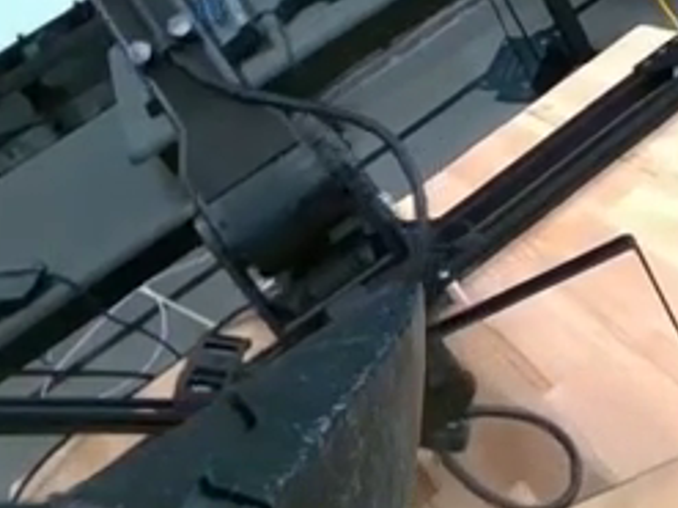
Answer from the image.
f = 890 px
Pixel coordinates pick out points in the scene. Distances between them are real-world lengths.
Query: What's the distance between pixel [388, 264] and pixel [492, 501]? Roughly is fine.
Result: The distance is about 18 centimeters.
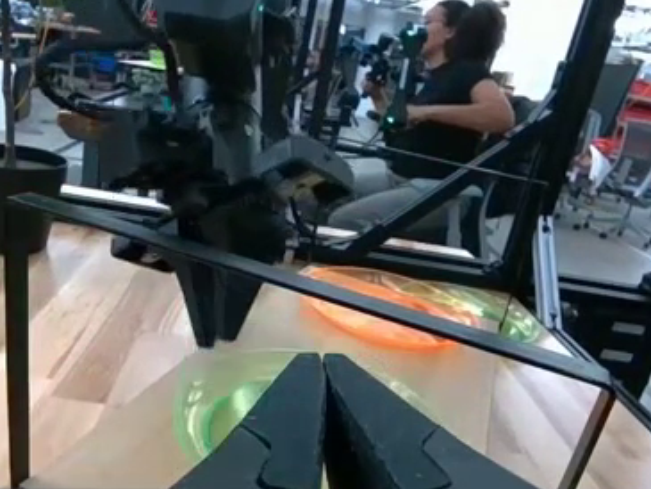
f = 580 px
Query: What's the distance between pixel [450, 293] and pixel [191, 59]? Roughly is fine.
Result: The distance is about 50 centimeters.
